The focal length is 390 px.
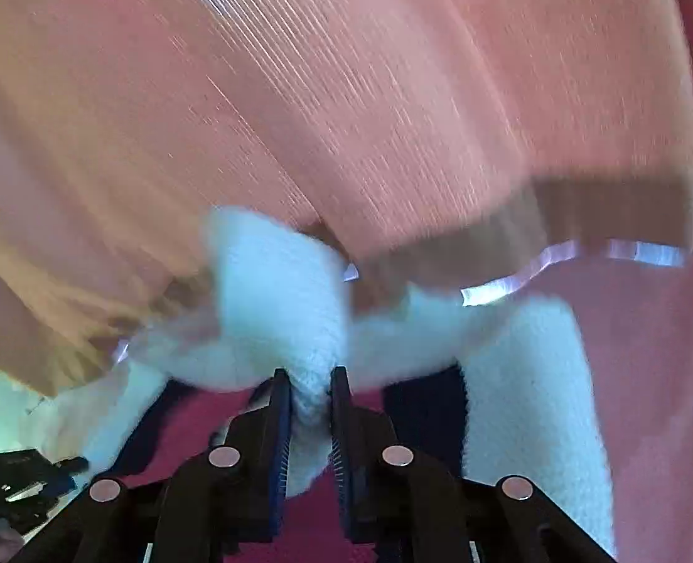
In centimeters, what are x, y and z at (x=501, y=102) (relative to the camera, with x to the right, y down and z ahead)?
(9.6, -10.7, 20.6)

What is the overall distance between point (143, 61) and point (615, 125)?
0.326m

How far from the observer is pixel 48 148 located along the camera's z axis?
28.7 centimetres

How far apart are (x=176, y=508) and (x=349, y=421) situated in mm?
49

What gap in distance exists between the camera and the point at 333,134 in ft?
0.718

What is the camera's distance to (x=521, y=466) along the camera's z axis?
171 millimetres

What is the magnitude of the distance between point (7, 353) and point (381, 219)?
58.4cm

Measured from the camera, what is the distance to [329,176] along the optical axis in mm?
245

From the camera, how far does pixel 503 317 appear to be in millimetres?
238

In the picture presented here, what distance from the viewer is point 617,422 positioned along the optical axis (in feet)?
0.560

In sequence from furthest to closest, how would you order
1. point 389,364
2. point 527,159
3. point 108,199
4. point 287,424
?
point 108,199 → point 389,364 → point 527,159 → point 287,424

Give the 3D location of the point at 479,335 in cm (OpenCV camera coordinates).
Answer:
(8.7, 3.5, 24.3)

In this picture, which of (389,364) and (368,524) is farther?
(389,364)

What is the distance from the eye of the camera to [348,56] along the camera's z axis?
0.606 feet

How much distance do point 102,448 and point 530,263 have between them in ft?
1.569

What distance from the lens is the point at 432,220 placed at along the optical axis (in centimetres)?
25.7

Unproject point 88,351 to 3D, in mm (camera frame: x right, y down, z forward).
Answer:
(-384, 107, 487)

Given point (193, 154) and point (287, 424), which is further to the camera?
point (193, 154)

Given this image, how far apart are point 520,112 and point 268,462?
230 mm

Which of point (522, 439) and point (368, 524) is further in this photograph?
point (522, 439)

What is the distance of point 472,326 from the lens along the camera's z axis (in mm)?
258

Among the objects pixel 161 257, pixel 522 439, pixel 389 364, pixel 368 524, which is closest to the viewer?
pixel 368 524

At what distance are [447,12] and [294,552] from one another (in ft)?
1.095
